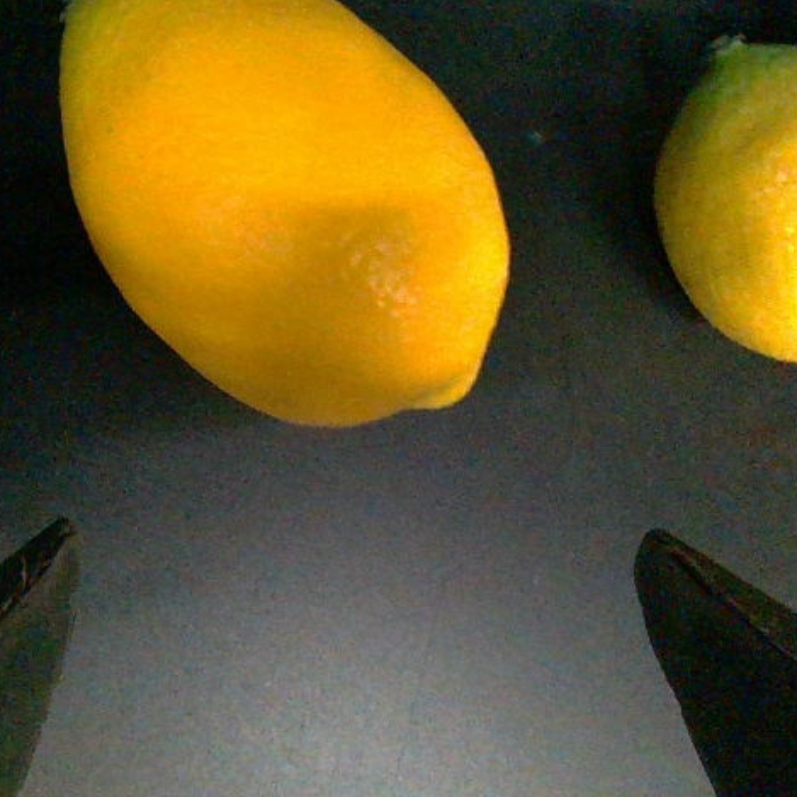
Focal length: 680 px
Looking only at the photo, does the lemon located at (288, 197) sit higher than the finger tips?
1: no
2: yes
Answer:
2
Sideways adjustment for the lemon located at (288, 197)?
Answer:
left: 1 cm
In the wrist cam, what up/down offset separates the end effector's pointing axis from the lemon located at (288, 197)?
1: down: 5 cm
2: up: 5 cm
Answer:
2
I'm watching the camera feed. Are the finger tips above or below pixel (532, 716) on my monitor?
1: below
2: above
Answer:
2
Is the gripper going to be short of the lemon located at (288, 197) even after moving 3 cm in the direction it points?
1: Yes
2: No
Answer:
2
